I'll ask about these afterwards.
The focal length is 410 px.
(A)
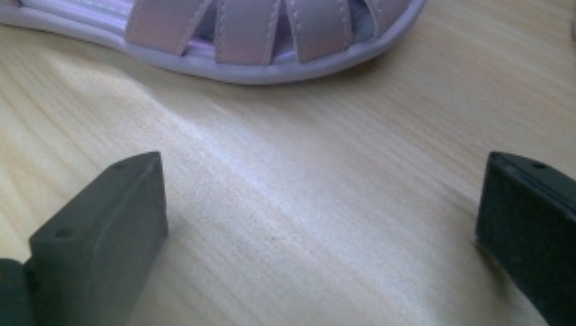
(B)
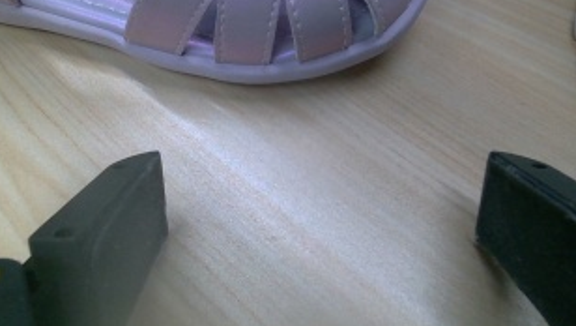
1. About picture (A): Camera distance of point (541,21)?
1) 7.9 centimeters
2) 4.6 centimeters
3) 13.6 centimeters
3
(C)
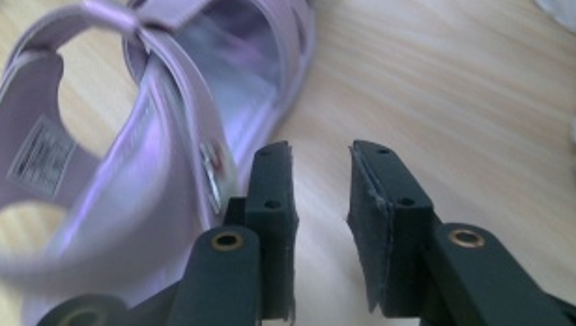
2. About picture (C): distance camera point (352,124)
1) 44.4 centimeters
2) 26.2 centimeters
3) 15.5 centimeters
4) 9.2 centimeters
3
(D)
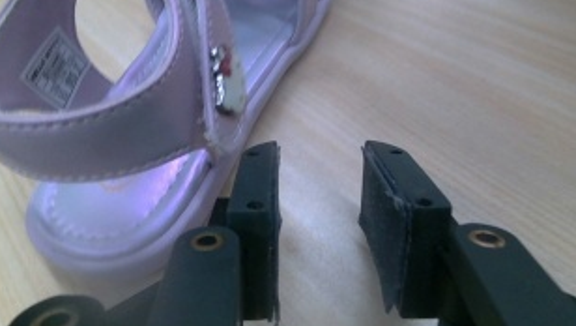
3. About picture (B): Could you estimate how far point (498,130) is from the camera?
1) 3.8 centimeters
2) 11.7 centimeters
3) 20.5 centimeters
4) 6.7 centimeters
2
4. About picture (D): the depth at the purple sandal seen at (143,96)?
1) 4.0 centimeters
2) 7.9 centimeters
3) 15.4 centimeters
2
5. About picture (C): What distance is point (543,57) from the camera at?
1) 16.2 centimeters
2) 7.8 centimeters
1
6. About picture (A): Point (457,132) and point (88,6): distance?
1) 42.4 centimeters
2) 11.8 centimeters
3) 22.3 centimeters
2
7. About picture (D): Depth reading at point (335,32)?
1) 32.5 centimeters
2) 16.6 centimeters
2
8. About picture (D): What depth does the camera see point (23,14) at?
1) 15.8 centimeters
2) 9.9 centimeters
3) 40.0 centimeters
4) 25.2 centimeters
2
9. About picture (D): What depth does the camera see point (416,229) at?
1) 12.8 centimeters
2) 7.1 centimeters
2
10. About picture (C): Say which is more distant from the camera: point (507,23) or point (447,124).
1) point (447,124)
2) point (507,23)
2
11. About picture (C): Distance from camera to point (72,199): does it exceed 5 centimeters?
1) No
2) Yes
2
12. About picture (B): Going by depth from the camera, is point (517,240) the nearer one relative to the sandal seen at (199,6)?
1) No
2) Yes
2
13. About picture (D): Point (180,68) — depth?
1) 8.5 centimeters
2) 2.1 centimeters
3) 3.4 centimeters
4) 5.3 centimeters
1
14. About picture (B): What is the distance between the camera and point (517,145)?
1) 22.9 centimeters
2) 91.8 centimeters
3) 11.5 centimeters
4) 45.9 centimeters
3
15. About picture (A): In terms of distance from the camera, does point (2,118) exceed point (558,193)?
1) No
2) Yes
2
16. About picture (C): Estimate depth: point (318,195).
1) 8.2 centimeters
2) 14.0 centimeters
2
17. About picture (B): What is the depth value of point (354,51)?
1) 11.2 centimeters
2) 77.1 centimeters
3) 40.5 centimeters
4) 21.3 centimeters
1
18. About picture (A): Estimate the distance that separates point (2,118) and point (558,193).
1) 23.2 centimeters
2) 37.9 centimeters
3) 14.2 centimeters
3
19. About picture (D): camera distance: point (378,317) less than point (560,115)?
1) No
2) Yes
2
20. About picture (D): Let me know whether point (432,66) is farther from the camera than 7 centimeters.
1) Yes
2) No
1
